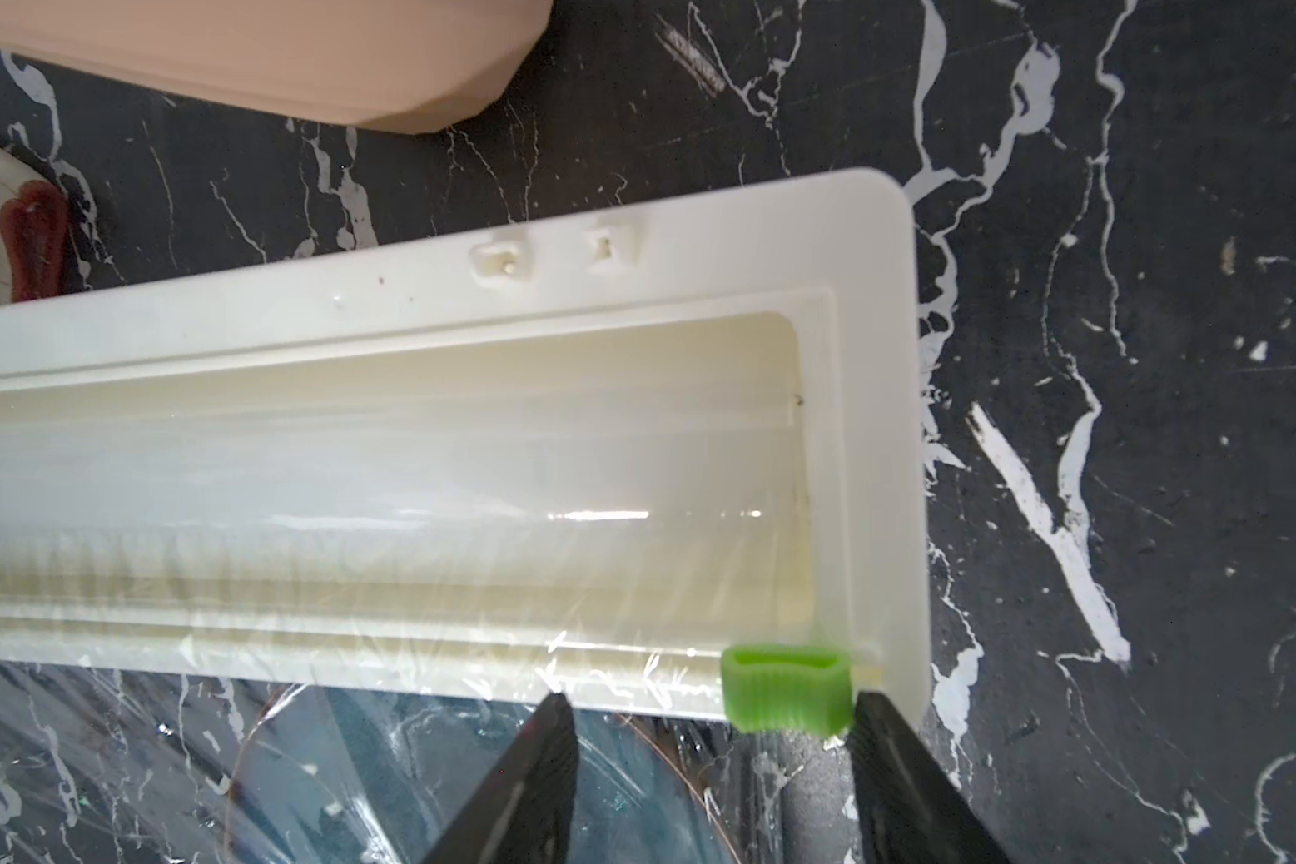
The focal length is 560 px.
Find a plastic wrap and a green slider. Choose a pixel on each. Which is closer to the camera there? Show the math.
Plastic wrap: pixel (120, 782), depth ≈ 27.0 cm
Green slider: pixel (786, 685), depth ≈ 9.2 cm
Comparison: 9.2 < 27.0
Closer: green slider
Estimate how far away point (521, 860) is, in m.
0.061
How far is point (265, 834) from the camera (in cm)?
24.5
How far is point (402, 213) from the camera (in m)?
0.198
